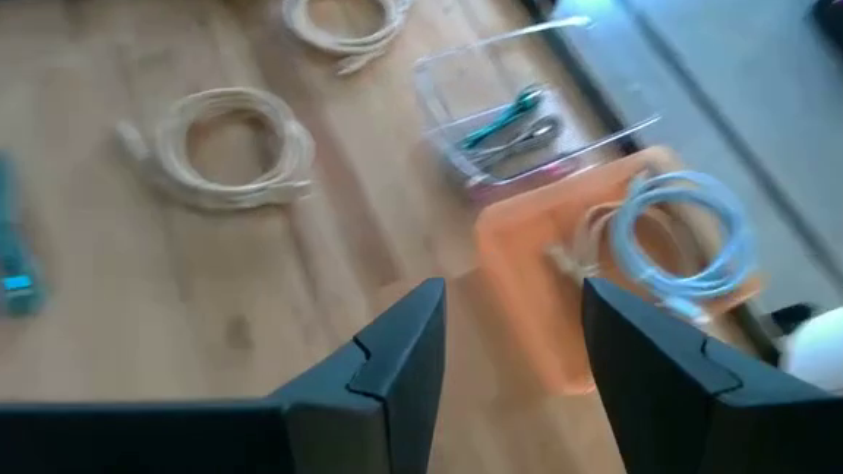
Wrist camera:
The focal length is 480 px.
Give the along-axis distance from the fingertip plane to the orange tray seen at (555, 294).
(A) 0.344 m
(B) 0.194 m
A
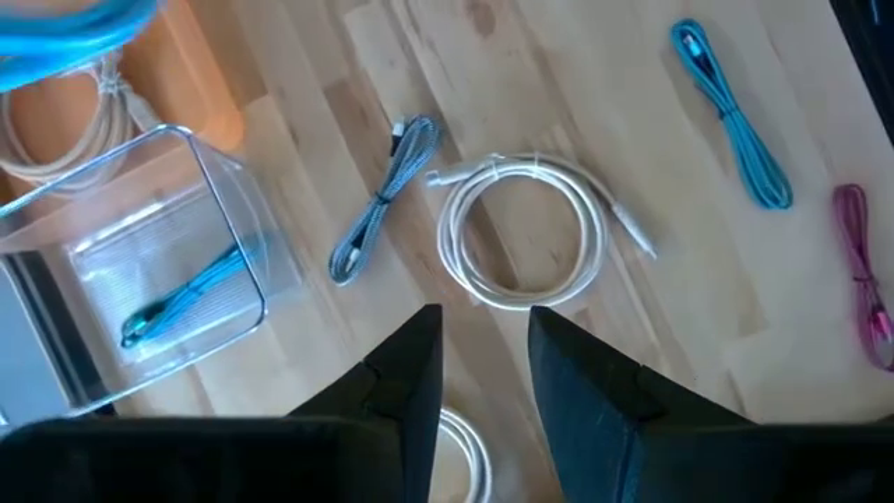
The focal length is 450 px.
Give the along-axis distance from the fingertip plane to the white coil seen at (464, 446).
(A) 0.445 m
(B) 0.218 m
B
